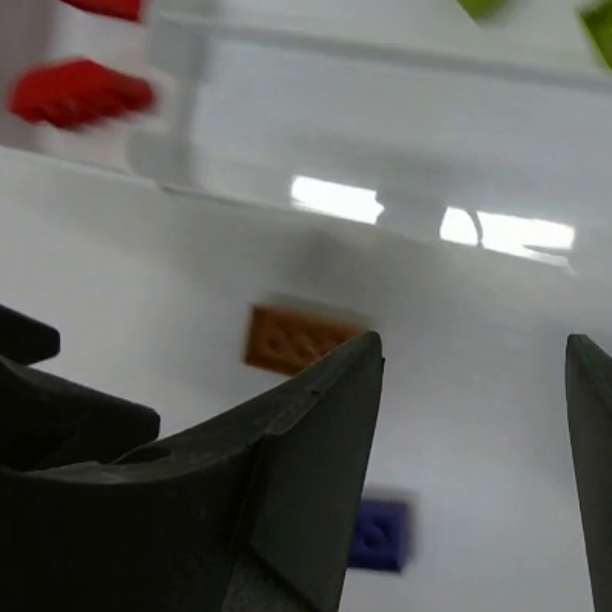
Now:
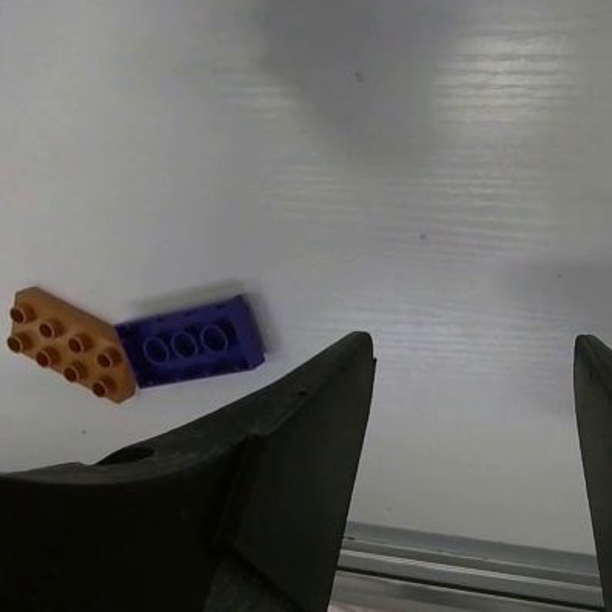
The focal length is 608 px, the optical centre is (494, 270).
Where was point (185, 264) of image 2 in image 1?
hidden
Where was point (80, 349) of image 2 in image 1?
hidden
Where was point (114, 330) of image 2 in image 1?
hidden
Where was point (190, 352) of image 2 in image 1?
hidden
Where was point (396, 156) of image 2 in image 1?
hidden
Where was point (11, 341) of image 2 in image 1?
hidden
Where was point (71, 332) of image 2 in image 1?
hidden
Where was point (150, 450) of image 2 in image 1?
on the gripper
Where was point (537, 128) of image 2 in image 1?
out of view
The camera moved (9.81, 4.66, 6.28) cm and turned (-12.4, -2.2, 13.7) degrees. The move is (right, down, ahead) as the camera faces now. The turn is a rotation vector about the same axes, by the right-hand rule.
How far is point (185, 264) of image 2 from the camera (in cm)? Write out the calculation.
Same point in image 1: hidden, so can't triangulate
Depth ≈ 26.0 cm
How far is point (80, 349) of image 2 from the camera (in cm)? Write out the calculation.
Same point in image 1: hidden, so can't triangulate
Depth ≈ 27.2 cm
